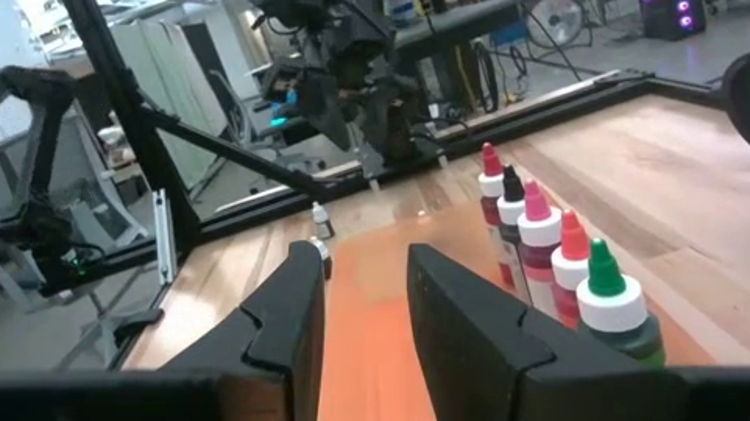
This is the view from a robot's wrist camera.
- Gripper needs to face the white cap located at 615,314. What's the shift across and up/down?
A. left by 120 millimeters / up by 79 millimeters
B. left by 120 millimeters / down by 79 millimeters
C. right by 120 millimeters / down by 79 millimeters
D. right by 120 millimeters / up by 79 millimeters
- C. right by 120 millimeters / down by 79 millimeters
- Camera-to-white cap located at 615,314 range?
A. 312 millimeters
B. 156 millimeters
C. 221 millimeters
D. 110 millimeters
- C. 221 millimeters
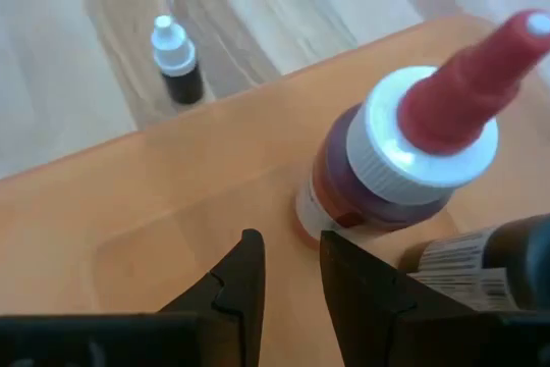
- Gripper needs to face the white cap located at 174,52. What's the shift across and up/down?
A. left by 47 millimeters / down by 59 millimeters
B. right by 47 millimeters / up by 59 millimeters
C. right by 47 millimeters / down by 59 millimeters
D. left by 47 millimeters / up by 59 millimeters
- D. left by 47 millimeters / up by 59 millimeters
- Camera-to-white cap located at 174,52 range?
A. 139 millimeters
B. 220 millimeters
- A. 139 millimeters
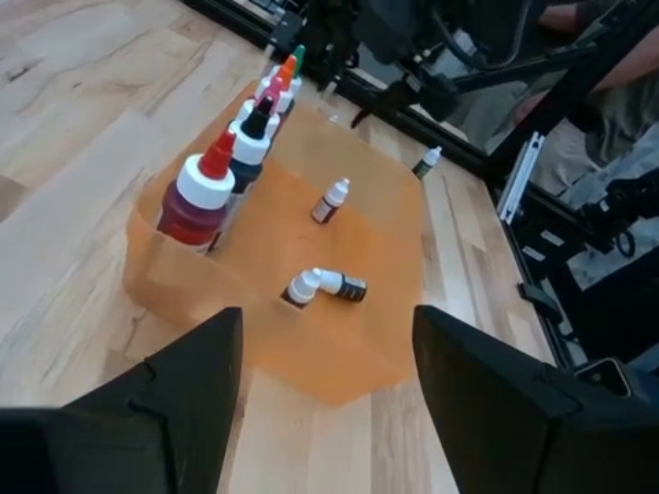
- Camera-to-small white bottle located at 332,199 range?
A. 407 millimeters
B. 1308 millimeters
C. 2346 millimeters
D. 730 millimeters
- A. 407 millimeters
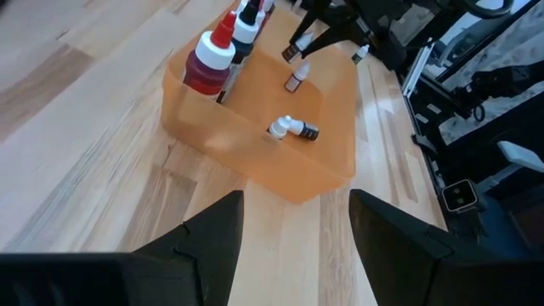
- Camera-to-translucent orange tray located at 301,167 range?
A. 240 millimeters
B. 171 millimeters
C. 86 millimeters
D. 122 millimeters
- A. 240 millimeters
